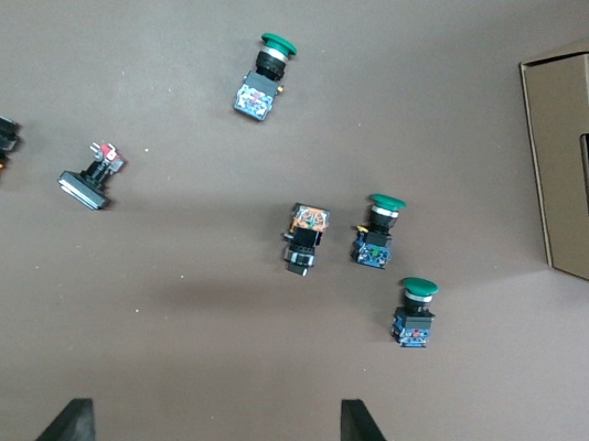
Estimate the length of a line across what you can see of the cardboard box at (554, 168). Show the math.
Physical size ≈ 24.1 cm
Endpoints: (554, 51), (554, 267)
Size in pixels = 267 - 51 = 216 px
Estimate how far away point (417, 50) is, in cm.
44.2
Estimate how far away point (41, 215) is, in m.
0.464
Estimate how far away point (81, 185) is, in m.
0.432
